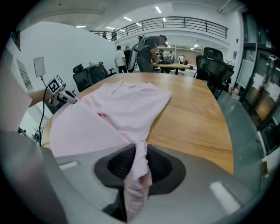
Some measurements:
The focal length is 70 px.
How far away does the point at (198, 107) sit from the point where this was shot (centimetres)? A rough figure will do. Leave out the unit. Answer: 20
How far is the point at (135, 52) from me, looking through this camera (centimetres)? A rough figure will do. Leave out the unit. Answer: 102
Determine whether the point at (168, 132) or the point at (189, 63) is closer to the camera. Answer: point at (168, 132)
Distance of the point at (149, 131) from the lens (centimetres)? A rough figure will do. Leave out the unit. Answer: 16
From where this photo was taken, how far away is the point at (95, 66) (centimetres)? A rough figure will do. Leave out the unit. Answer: 169
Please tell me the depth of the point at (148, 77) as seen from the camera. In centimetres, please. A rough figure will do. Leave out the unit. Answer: 48
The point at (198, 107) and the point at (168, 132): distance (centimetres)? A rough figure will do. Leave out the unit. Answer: 17
